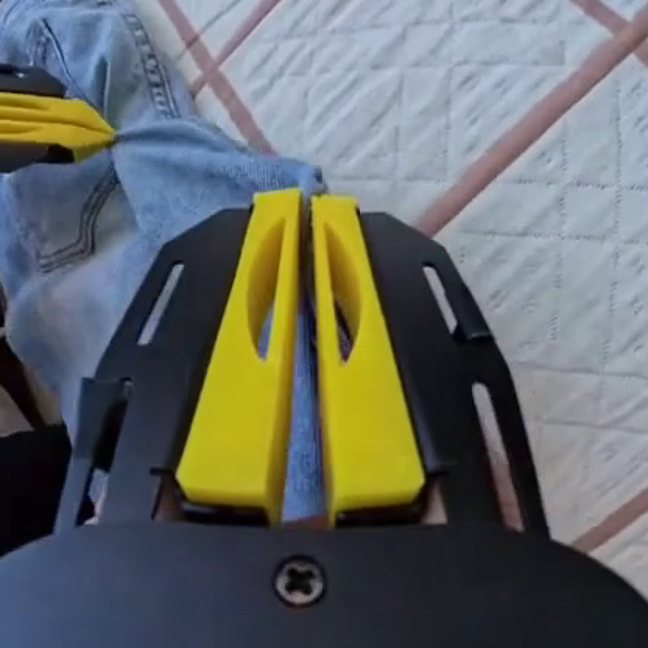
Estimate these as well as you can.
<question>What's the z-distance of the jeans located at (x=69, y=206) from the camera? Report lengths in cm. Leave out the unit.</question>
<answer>28.2</answer>
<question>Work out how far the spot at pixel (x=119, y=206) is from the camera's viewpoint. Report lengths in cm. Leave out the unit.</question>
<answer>26.8</answer>
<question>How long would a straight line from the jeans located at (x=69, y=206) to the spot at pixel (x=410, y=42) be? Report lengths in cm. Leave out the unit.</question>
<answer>26.0</answer>
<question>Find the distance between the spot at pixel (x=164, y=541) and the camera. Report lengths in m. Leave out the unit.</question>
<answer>0.052</answer>
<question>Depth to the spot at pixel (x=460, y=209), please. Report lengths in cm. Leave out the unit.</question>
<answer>20.9</answer>
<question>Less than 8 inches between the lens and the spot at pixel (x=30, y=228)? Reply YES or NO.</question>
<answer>NO.</answer>
